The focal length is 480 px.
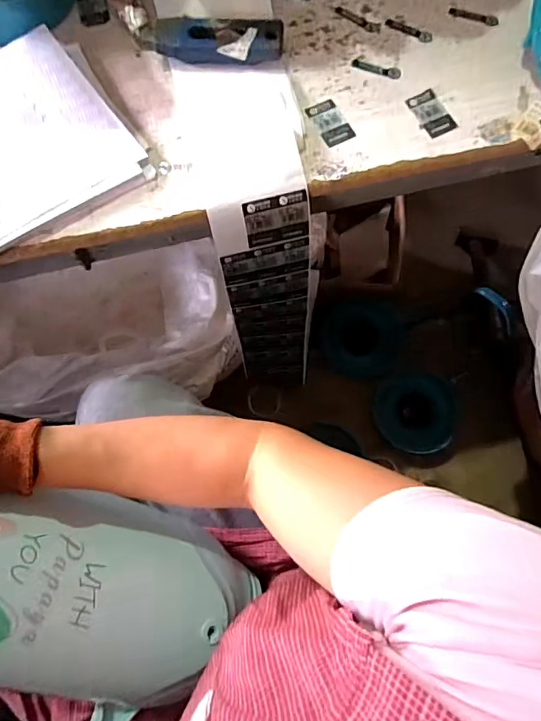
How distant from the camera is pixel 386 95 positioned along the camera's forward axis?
51.5 centimetres

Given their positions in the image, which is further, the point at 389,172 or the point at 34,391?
the point at 34,391

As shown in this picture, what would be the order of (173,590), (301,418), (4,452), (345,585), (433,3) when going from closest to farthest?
(345,585) < (4,452) < (173,590) < (433,3) < (301,418)

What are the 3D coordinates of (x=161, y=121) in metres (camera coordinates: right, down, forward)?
(-0.113, -0.250, 0.504)

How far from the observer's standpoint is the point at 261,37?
0.510 meters

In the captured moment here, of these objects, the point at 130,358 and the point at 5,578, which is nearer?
the point at 5,578

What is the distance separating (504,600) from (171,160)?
18.37 inches

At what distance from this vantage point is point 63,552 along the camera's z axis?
0.342 m

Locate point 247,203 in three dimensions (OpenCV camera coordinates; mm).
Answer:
(-23, -155, 475)

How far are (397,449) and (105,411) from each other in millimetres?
618

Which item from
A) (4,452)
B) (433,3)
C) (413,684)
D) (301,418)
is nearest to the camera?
(413,684)

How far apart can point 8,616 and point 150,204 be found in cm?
36.1

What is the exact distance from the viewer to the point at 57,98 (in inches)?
19.33

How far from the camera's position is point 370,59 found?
0.530 m

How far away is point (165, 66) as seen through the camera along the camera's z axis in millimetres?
527

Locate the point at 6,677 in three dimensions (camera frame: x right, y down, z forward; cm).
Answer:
(-17.4, 20.8, 31.8)

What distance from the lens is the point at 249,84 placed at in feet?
1.667

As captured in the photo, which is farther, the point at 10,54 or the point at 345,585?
the point at 10,54

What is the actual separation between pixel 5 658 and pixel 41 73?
1.720 ft

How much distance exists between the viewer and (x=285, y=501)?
310 mm

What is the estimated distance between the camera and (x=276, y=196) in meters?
0.478

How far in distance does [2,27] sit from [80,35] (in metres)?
0.082

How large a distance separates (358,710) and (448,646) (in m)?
0.044
